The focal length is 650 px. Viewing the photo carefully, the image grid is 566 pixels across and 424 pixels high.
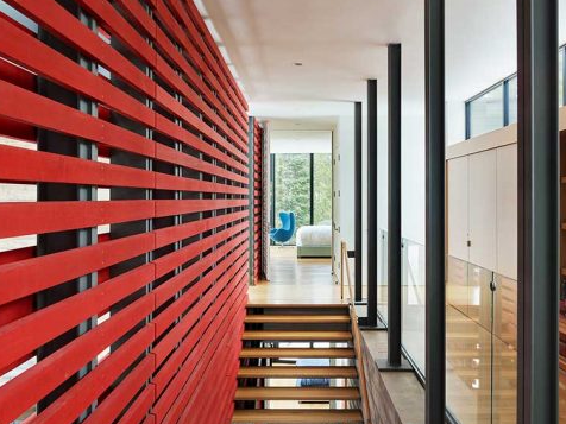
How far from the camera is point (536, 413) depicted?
1961 mm

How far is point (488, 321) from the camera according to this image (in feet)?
9.70

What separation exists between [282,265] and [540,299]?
33.0 ft

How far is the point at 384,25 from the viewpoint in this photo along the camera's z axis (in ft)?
15.7

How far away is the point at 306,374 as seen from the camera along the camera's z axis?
617 cm

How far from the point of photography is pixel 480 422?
3.03m

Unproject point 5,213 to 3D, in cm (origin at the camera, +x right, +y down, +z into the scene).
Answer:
(-54, 0, 127)

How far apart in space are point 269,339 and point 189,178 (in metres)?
3.53

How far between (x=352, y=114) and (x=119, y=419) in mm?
8119

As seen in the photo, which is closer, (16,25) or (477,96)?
(16,25)

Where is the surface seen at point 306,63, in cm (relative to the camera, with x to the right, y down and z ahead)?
(22, -137, 614)

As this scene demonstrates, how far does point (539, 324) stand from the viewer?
1.98 meters

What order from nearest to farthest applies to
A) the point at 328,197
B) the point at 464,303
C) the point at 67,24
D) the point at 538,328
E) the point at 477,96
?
1. the point at 67,24
2. the point at 538,328
3. the point at 464,303
4. the point at 477,96
5. the point at 328,197

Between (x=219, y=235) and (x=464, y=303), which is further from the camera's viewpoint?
(x=219, y=235)

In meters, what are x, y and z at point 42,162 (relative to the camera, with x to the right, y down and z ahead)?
(-0.53, -0.11, 1.45)

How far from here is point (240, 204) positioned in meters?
6.35

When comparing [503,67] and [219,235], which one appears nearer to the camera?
[219,235]

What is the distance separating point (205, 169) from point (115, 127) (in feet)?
6.36

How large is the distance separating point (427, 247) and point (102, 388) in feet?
7.81

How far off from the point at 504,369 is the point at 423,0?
2473 mm

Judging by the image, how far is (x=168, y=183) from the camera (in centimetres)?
279

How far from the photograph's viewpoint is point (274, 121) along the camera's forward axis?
10682 mm

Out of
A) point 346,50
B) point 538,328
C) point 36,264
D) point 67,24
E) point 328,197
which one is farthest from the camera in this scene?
point 328,197
